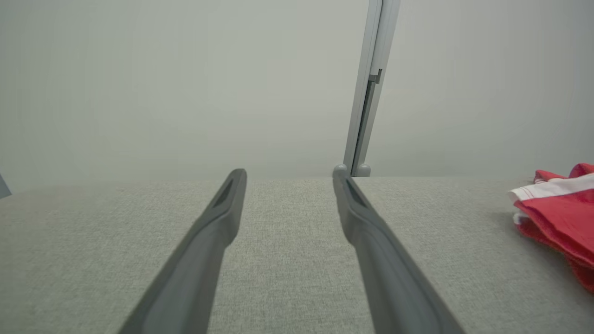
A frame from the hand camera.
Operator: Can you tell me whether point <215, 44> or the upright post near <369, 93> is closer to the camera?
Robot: Point <215, 44>
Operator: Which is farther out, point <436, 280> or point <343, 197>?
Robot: Point <436, 280>
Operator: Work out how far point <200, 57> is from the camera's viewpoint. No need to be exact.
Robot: 507 millimeters
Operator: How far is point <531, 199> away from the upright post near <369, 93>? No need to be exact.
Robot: 425 millimeters
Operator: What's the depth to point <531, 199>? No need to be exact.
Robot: 233 millimeters
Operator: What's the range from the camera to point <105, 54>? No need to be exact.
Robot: 485 millimeters
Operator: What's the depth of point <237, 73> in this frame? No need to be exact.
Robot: 530 millimeters
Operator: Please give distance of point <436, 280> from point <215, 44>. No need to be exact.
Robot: 558 millimeters
